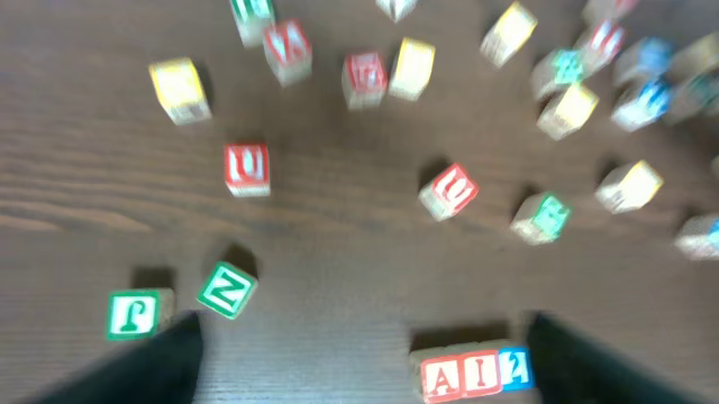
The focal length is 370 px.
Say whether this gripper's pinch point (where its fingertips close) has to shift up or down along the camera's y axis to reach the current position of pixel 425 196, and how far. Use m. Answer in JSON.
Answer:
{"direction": "up", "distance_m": 0.039}

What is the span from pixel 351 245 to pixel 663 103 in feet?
1.110

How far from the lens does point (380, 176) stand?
0.316 metres

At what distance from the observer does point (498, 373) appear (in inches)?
10.72

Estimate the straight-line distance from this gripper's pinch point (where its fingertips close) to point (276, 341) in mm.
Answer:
204

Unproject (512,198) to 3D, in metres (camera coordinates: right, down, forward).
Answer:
(0.140, -0.004, 0.338)

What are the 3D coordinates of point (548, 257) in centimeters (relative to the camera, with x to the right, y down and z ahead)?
(17.1, 5.0, 33.3)

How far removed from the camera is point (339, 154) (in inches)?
12.34

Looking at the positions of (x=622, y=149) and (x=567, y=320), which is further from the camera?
(x=622, y=149)

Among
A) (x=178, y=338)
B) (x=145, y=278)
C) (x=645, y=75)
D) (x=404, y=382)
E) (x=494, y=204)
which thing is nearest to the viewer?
(x=178, y=338)

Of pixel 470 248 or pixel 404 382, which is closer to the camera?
pixel 404 382

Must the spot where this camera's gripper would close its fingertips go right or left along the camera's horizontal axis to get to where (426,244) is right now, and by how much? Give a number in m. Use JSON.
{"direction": "right", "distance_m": 0.056}

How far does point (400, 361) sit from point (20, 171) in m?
0.318

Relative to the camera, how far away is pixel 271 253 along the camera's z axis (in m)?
0.287

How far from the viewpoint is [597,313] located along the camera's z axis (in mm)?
332

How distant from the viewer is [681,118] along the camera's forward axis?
0.388 m

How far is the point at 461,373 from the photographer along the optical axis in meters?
0.267

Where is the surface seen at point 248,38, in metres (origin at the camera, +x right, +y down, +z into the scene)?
(-0.097, -0.141, 0.312)

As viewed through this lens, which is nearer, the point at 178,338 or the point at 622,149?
the point at 178,338

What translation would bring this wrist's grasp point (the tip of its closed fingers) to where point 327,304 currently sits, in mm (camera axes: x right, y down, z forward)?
(-26, 47, 192)

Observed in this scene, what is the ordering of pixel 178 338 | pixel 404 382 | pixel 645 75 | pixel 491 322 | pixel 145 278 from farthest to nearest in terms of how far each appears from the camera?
pixel 645 75
pixel 491 322
pixel 404 382
pixel 145 278
pixel 178 338

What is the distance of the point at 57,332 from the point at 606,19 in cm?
56.8

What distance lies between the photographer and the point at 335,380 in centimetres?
27.8

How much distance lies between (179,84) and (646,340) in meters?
0.459

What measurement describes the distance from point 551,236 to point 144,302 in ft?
1.014

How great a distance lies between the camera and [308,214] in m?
0.298

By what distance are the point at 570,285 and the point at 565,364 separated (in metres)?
0.302
